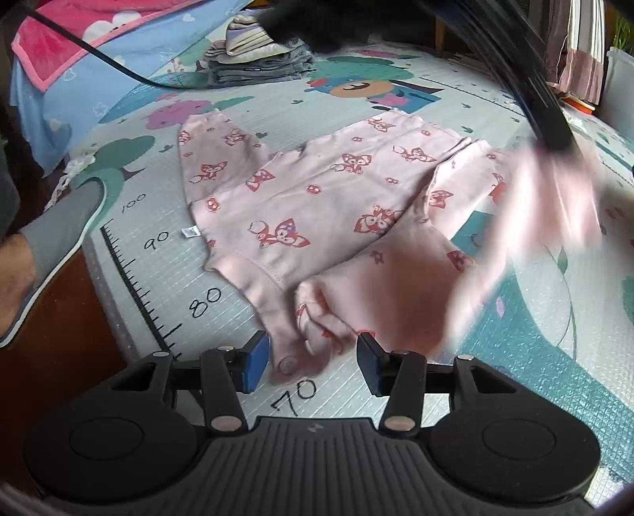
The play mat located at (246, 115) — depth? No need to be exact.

44 centimeters.

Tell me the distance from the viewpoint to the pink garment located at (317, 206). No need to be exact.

27 centimeters.

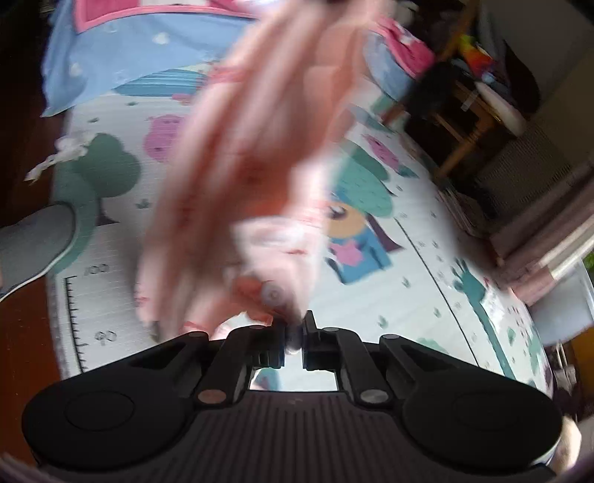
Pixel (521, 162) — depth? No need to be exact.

96 centimeters.

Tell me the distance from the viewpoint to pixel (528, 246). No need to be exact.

61 centimeters.

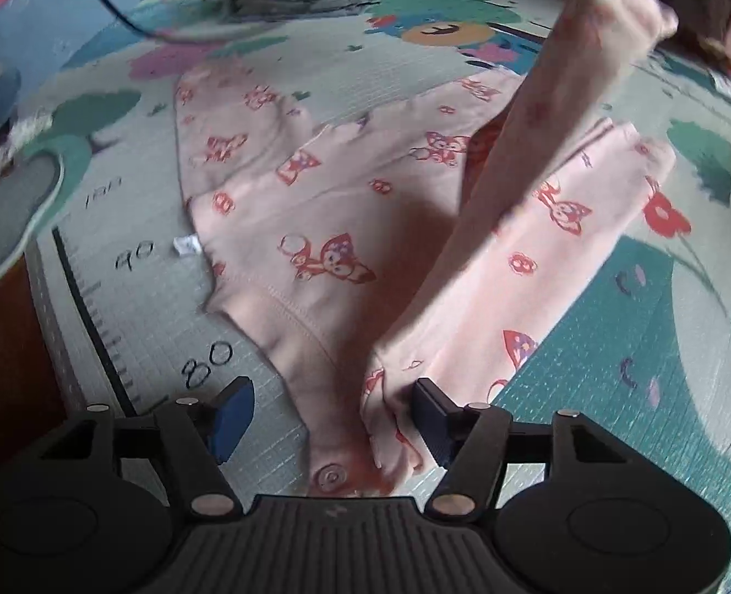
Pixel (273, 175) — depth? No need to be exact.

26 centimeters.

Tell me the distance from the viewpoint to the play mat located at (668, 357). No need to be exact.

18 centimeters.

